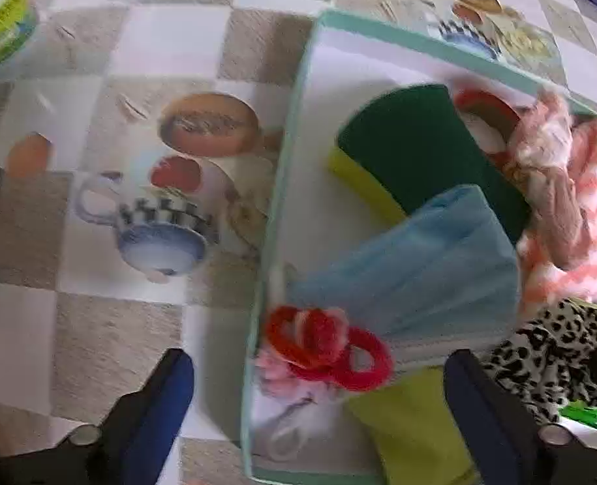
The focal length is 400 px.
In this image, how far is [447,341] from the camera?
0.519 feet

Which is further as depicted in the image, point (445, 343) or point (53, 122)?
point (53, 122)

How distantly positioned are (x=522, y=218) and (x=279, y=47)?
0.545ft

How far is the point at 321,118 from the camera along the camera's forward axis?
206 millimetres

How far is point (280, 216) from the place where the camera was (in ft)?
0.59

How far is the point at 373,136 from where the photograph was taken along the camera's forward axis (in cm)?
17.5

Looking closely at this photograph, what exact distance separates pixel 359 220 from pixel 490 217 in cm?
7.4

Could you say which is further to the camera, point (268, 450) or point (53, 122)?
point (53, 122)

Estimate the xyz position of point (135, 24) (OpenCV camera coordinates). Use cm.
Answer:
(-10.3, -13.6, 20.9)

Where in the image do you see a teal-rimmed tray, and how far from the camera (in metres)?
(282,167), 0.164 metres

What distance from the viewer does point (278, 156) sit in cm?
20.1

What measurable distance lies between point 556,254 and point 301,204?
12.4cm

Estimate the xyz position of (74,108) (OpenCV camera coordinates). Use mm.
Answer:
(-126, -75, 191)

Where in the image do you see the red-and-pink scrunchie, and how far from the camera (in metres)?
(318,343), 0.132 metres

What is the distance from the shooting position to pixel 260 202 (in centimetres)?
19.4

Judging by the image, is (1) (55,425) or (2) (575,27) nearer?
(1) (55,425)

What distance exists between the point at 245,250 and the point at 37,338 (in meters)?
0.11

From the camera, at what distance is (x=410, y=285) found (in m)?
0.14

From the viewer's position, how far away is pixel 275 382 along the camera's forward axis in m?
0.14
